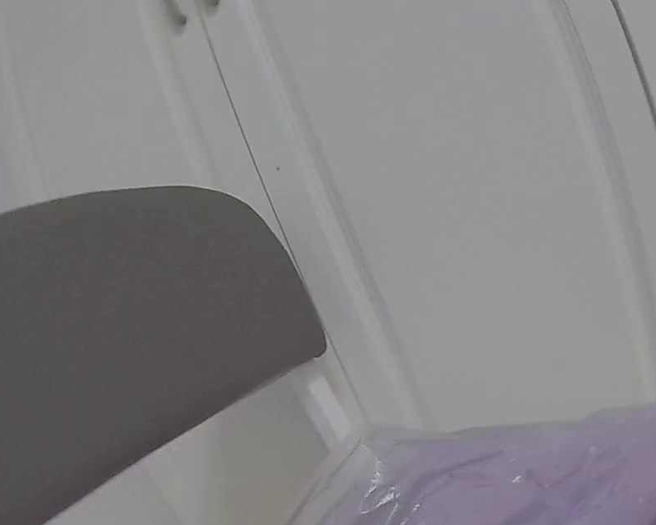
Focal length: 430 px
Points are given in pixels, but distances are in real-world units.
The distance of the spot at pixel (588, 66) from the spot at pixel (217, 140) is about 390 mm.
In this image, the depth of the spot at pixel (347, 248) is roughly 471 mm.
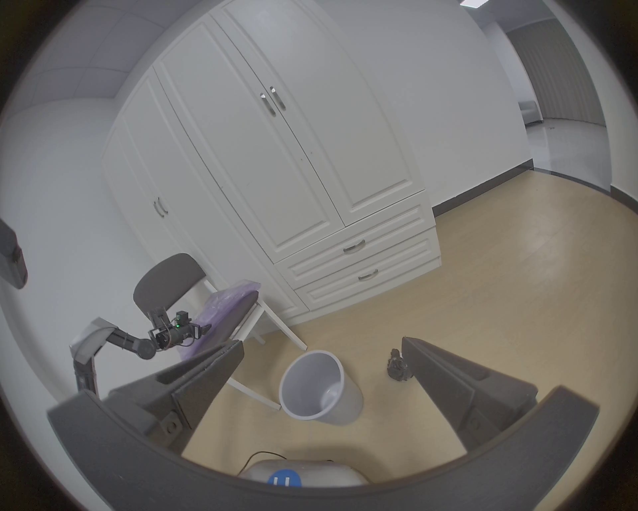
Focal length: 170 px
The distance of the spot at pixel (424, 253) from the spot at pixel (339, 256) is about 435 mm.
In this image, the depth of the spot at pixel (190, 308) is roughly 1090 mm.
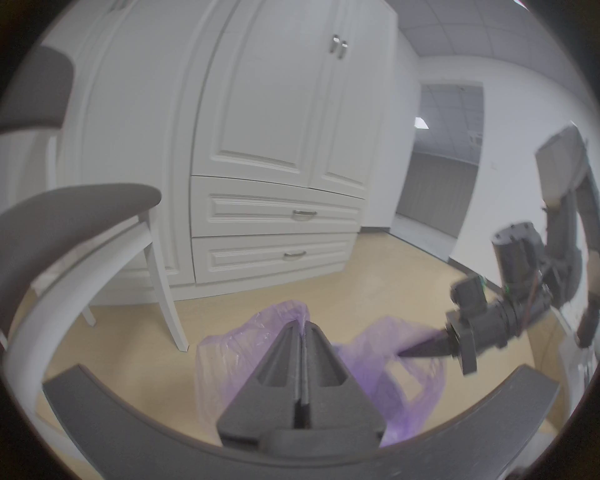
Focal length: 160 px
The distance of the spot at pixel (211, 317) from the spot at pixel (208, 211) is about 358 mm.
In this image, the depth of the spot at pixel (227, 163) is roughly 411 mm.
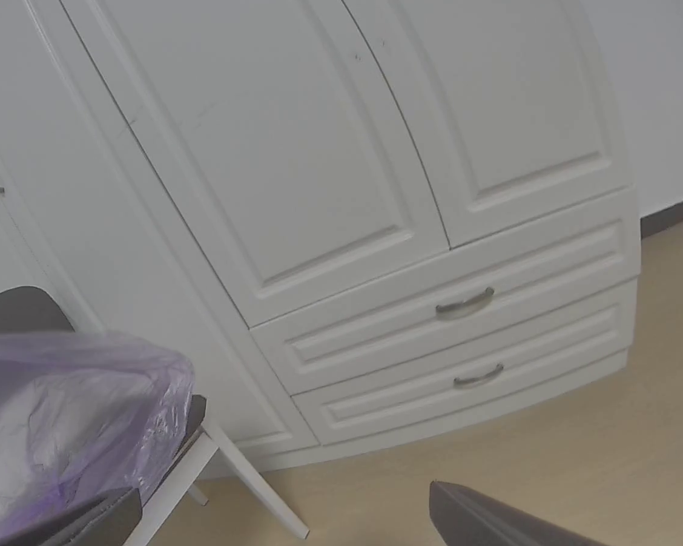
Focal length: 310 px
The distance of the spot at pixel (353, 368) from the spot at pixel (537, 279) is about 391 mm.
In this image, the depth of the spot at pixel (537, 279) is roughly 550 mm.
